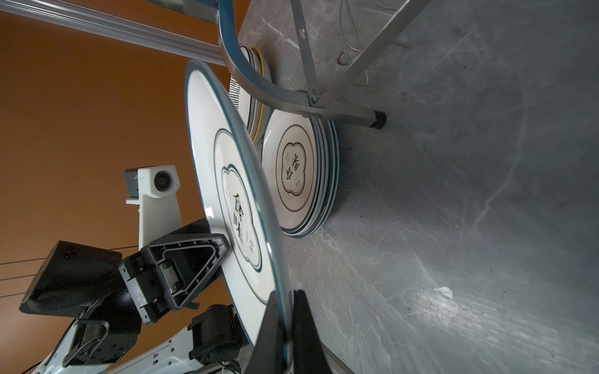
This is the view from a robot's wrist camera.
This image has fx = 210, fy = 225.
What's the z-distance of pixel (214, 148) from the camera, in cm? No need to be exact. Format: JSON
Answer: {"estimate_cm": 16}
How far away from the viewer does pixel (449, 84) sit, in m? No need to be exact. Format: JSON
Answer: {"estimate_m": 0.16}
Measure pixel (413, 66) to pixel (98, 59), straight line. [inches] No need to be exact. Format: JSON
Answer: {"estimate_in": 33}
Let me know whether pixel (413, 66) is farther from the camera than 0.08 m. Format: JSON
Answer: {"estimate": true}
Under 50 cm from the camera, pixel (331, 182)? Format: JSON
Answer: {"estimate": true}
